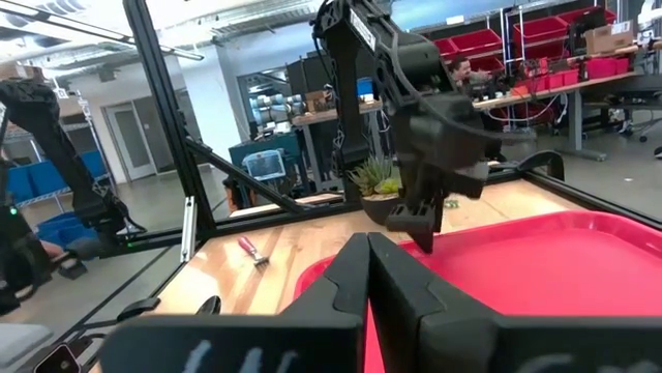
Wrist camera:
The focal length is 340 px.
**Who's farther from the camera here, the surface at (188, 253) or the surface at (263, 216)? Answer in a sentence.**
I'd go with the surface at (263, 216).

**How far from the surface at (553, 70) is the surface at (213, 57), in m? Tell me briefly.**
Straight line: 4.17 meters.

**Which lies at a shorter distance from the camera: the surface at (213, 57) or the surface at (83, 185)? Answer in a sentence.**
The surface at (83, 185) is in front.

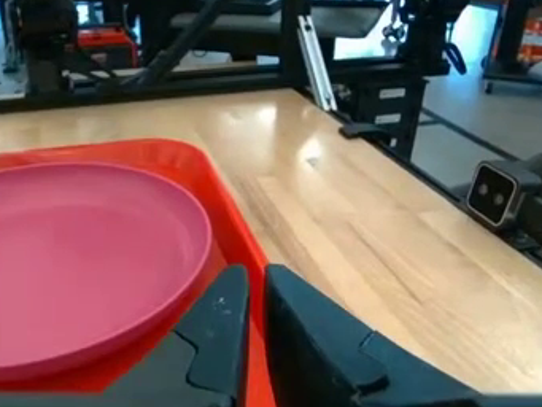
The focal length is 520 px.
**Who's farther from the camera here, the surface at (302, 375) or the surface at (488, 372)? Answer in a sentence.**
I'd go with the surface at (488, 372).

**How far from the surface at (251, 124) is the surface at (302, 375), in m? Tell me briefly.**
Straight line: 0.59 meters.

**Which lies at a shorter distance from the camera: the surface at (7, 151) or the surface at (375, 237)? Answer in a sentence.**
The surface at (375, 237) is in front.

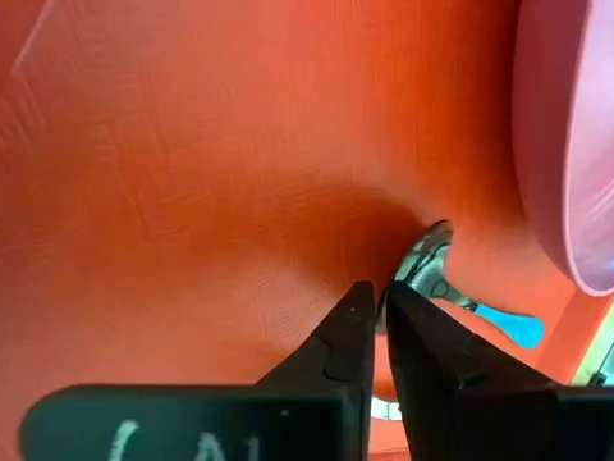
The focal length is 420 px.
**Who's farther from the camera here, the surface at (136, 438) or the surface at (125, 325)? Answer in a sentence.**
I'd go with the surface at (125, 325).

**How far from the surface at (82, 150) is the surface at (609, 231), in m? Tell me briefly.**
Straight line: 0.24 meters.

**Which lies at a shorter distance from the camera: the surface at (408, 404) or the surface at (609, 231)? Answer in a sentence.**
The surface at (408, 404) is in front.

